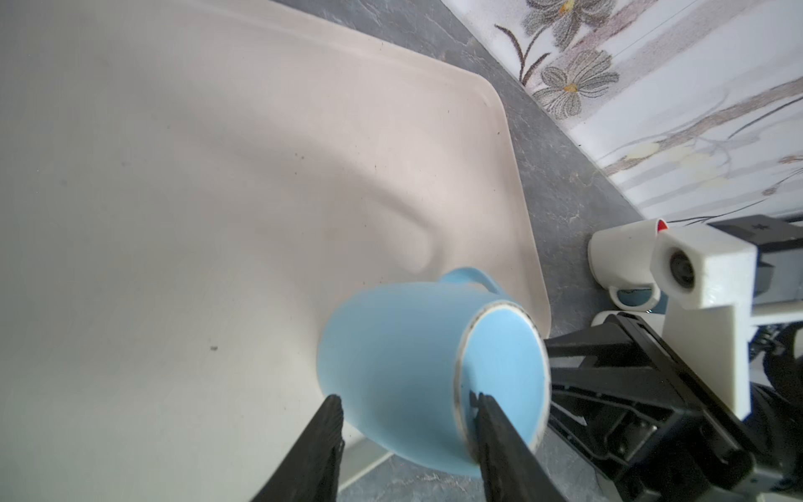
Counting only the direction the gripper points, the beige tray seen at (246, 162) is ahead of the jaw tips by 104 mm.
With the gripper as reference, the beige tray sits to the left.
